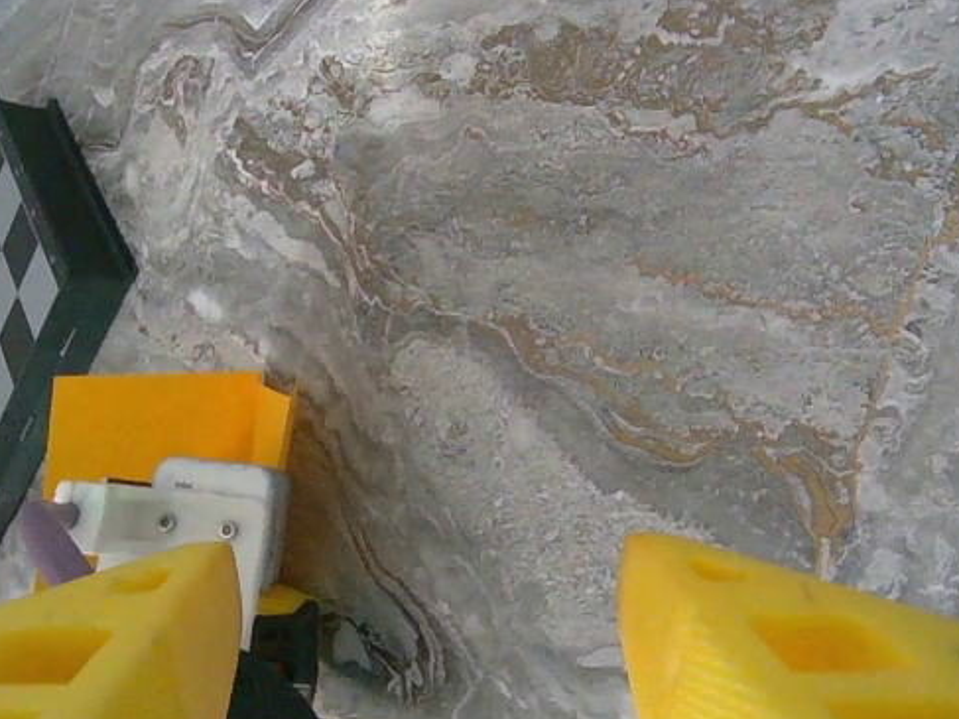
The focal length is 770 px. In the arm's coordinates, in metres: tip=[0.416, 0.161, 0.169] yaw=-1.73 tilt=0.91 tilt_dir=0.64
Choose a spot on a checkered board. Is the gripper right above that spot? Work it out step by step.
Checkered board: at (28, 278)
Going straight down, the gripper lands at: (811, 469)
Gap right in the picture: about -0.402 m
Gap up in the picture: about 0.094 m
Picture right, in the arm's axes = (cos(yaw), sin(yaw)) = (cos(-1.73), sin(-1.73)) = (-0.159, -0.987)
Picture up, in the arm's axes = (-sin(yaw), cos(yaw)) = (0.987, -0.159)
Move = gap right * picture right + gap up * picture up = -0.402 * (-0.159, -0.987) + 0.094 * (0.987, -0.159) = (0.157, 0.382) m
Goal = tip + move = (0.416, 0.161) + (0.157, 0.382) = (0.573, 0.543) m
Length of the move = sqrt(0.157^2 + 0.382^2) = 0.413 m
Lined up (within 0.02 m)? 0.413 >= 0.02, so no
